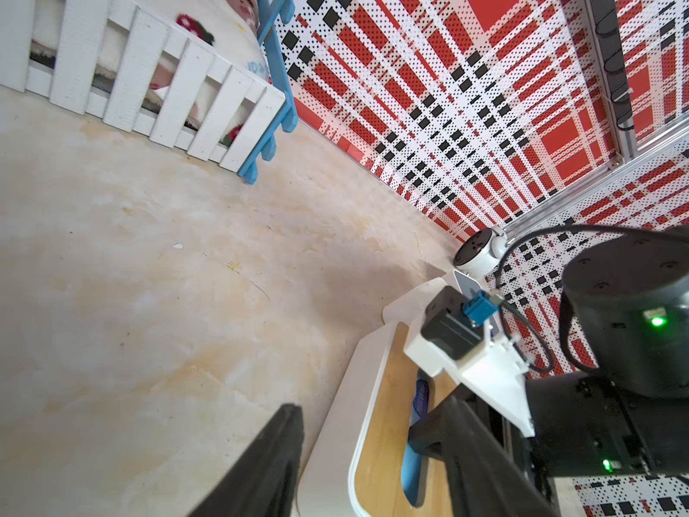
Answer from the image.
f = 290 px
[INFO] shallower of the surface at x=191, y=481 and the surface at x=607, y=432: The surface at x=607, y=432
[INFO] the surface at x=337, y=35 depth estimate: 48 cm
[INFO] the surface at x=388, y=484 z-depth: 21 cm
[INFO] Distance (the surface at x=607, y=432, the surface at x=474, y=264): 52 cm
[INFO] distance from the surface at x=337, y=35 to the surface at x=568, y=45: 42 cm
